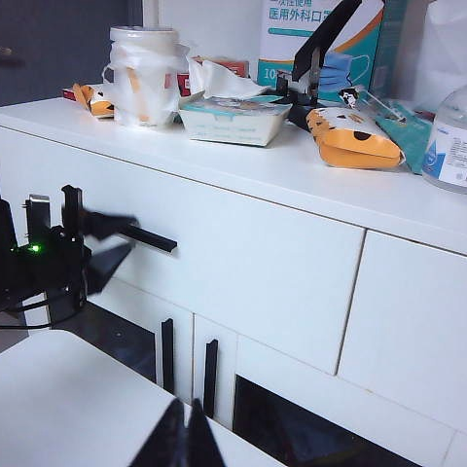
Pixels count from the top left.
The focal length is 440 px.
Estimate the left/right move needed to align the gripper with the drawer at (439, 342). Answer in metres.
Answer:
Right: 0.204 m.
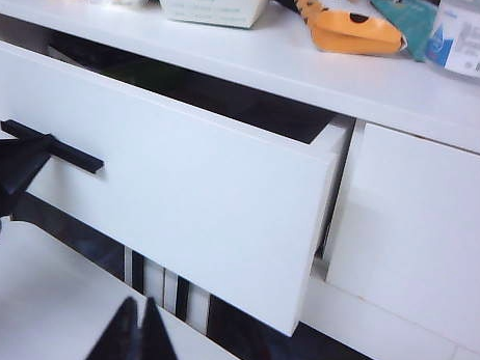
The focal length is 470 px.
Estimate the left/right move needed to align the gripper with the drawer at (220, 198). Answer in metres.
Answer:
Right: 0.039 m.
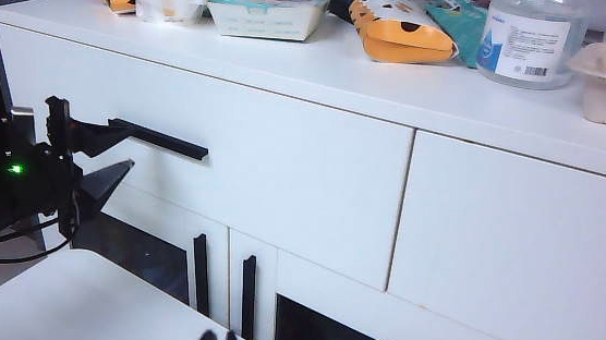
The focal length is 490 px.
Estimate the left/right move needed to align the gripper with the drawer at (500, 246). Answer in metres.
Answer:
Right: 0.204 m.
